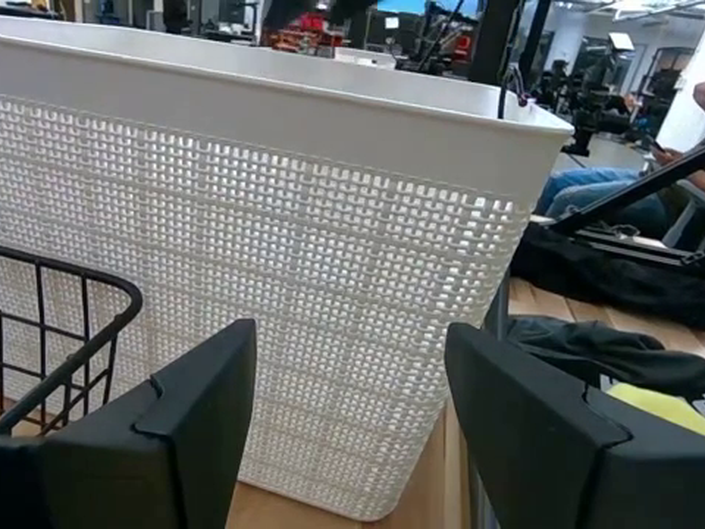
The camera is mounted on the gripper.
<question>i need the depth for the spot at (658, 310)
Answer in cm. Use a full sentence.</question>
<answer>Along the camera's viewing axis, the spot at (658, 310) is 62.1 cm out.</answer>
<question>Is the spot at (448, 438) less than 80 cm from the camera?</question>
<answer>yes</answer>
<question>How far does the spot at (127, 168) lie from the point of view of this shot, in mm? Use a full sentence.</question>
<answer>From the lens, the spot at (127, 168) is about 180 mm away.</answer>
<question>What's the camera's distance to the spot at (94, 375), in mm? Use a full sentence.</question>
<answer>The camera is separated from the spot at (94, 375) by 240 mm.</answer>
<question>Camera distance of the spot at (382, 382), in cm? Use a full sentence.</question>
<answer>The spot at (382, 382) appears at a camera distance of 20.9 cm.</answer>
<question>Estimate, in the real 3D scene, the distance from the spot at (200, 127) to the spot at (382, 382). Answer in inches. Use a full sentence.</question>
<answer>Measured point to point, the spot at (200, 127) and the spot at (382, 382) are 5.1 in apart.</answer>
